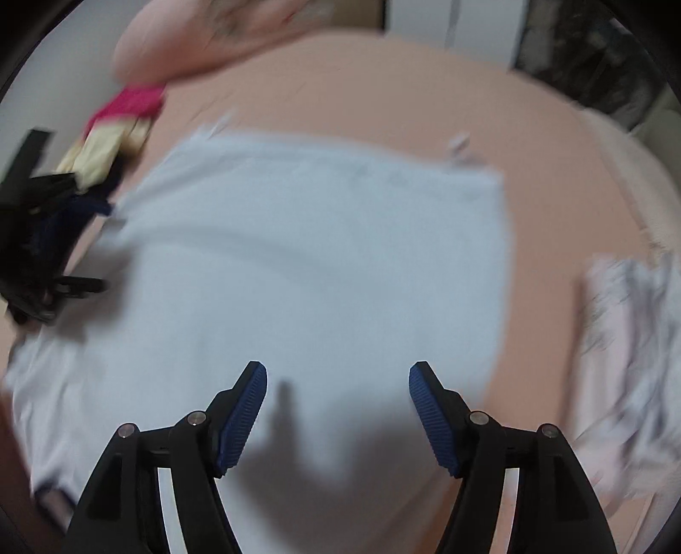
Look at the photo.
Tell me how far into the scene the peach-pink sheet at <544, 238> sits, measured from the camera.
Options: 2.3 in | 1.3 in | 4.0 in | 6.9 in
6.9 in

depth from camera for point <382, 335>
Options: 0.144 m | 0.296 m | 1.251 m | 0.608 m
0.144 m

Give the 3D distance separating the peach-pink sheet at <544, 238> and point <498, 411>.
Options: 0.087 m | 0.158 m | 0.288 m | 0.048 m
0.158 m

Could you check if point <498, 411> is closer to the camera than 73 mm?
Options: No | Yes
No

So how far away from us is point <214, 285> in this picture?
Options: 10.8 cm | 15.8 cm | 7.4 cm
15.8 cm

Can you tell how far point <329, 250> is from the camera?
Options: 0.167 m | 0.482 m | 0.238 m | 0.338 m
0.167 m

